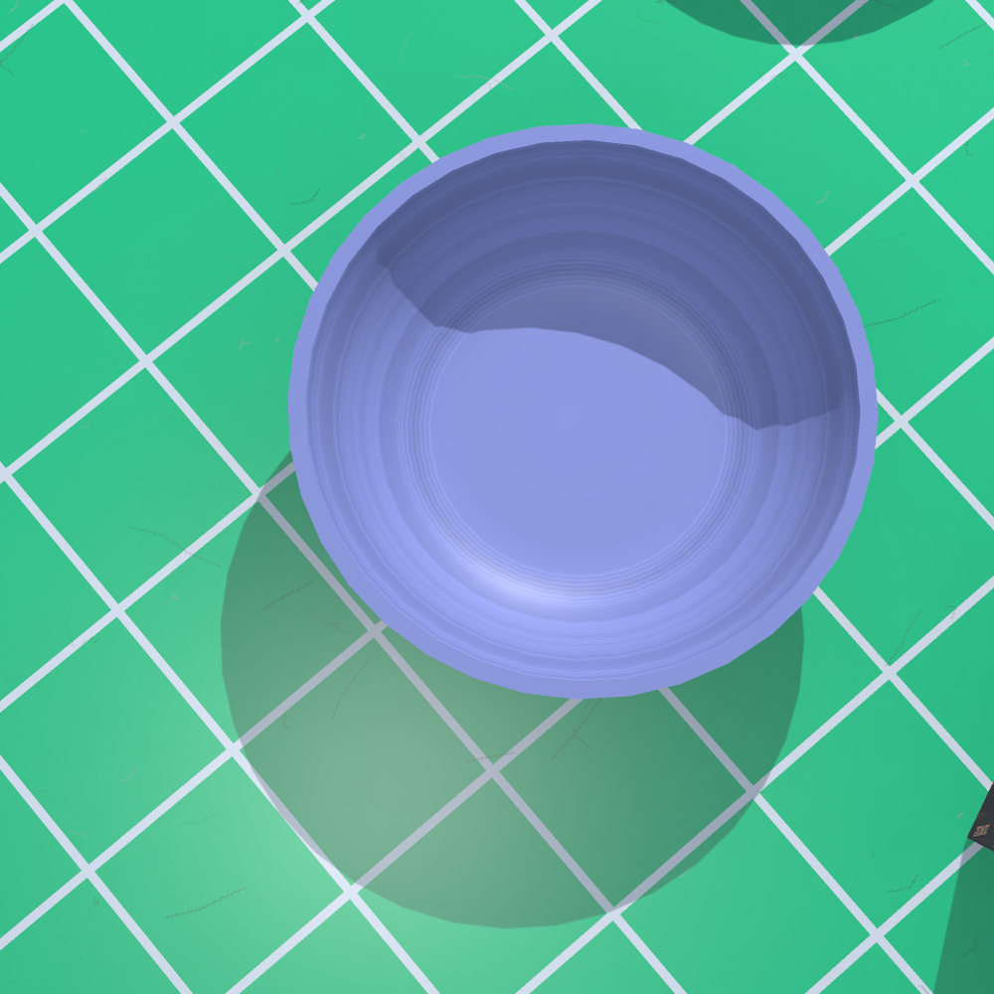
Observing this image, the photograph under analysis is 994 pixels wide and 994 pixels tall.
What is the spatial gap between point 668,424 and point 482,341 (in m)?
0.04

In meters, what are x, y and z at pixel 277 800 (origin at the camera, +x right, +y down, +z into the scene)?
(-0.038, 0.053, 0.386)

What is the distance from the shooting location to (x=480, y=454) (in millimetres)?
394

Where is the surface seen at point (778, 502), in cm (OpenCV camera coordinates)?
(4.9, 0.1, 38.6)

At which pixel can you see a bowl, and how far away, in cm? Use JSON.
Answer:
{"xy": [582, 411], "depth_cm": 39.5}

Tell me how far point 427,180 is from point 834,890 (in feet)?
0.46

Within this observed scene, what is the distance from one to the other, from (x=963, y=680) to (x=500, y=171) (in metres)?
0.12

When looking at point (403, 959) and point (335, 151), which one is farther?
point (335, 151)

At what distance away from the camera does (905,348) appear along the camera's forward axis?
1.320ft

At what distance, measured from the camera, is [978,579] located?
39.4 cm

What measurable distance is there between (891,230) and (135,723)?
0.16m

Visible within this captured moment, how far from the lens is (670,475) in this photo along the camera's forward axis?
1.290 ft

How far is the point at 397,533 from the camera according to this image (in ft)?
1.26

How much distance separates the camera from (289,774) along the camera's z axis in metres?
0.39

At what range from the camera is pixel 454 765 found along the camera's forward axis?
38.7 cm

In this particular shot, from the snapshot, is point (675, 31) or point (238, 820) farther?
point (675, 31)

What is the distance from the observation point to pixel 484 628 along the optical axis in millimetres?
378
